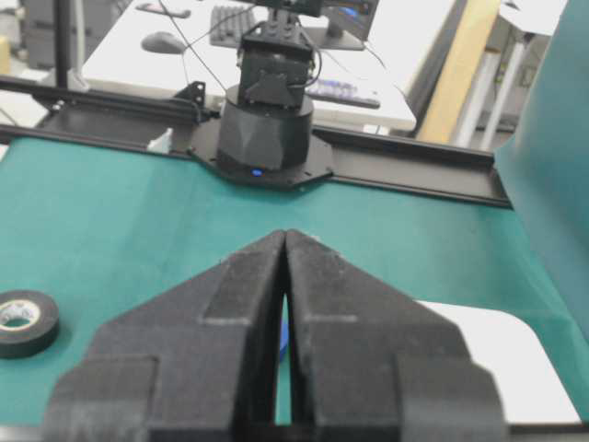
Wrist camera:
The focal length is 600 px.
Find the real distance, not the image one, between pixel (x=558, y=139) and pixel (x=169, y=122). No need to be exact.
~534 mm.
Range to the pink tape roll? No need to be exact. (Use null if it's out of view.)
null
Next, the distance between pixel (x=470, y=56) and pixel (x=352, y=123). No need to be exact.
~1110 mm.
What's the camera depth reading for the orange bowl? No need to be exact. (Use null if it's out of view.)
null
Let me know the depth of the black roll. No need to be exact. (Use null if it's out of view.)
~499 mm.
